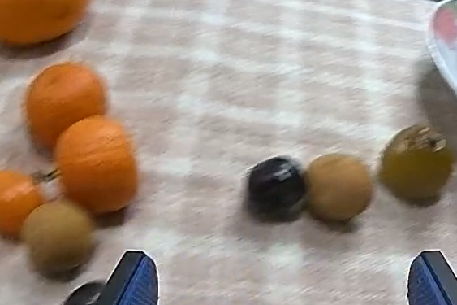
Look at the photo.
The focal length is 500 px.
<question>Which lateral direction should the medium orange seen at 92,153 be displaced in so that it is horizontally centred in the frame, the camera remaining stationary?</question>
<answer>right</answer>
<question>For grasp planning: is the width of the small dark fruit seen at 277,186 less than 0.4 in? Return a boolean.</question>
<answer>false</answer>
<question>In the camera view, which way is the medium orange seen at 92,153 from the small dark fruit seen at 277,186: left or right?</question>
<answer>left</answer>
